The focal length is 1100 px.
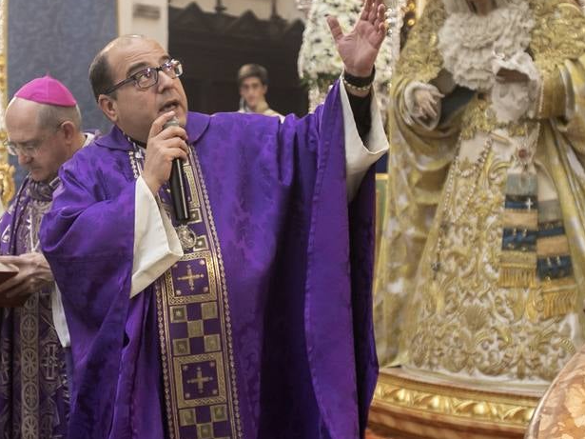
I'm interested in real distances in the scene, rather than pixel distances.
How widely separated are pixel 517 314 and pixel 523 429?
0.60 m

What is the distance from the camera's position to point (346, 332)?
2745mm

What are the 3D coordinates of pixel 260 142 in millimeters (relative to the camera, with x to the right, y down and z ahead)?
(-89, -208, 2968)

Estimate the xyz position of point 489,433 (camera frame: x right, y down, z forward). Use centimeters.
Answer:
(87, 95, 499)

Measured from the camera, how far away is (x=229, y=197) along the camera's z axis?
288 cm

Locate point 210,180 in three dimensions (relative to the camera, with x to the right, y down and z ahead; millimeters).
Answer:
(-217, -103, 2898)

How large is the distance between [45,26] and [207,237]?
5.73 m

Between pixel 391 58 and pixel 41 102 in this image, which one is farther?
pixel 391 58

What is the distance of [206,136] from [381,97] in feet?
10.7

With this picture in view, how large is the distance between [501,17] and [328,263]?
2953 millimetres

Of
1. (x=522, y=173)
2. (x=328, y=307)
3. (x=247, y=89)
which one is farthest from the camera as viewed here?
(x=247, y=89)

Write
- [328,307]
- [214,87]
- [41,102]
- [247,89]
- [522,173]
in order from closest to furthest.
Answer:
[328,307]
[41,102]
[522,173]
[247,89]
[214,87]

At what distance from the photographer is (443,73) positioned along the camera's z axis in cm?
570

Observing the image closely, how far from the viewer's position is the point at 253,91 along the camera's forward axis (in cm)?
759

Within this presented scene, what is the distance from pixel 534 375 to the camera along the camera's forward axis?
17.3 ft

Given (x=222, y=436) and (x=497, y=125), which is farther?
(x=497, y=125)

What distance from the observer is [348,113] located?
2.80 m

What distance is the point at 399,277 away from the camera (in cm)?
592

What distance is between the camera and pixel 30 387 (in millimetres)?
3372

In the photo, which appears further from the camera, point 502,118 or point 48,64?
point 48,64

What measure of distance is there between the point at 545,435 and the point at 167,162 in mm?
1085

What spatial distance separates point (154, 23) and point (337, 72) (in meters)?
4.22

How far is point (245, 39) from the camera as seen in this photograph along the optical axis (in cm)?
1140
